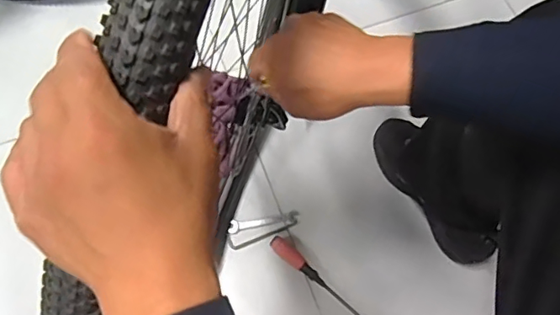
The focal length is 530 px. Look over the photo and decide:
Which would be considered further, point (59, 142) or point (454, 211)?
point (454, 211)

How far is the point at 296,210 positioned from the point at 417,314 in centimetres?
26.1

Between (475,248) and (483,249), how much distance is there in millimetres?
11

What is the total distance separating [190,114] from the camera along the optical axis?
0.285m

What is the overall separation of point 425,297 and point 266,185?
0.326 meters

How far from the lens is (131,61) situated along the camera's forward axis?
280mm

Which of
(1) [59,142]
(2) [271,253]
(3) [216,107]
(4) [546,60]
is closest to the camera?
(1) [59,142]

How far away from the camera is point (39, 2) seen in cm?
107.2

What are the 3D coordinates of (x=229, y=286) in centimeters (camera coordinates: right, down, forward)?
(-8.1, 21.0, 85.6)

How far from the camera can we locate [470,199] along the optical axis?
72.4 cm

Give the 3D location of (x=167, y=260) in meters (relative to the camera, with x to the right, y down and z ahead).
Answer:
(-0.053, 0.048, 0.247)

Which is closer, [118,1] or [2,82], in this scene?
[118,1]

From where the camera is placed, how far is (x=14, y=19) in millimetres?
1070

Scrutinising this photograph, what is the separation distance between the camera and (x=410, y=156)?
81.1 centimetres

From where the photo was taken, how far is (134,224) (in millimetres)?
243

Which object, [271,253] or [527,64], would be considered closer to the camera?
[527,64]

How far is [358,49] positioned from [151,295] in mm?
269

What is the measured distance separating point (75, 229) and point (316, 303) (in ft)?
2.182

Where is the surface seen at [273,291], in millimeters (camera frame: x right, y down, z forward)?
(-10, 219, 860)

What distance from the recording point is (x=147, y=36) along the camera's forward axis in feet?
0.918

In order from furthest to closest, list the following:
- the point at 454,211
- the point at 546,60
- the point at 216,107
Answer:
the point at 454,211 > the point at 216,107 > the point at 546,60

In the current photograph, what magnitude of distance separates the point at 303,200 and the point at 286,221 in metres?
0.050

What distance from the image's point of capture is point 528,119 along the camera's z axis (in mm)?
411
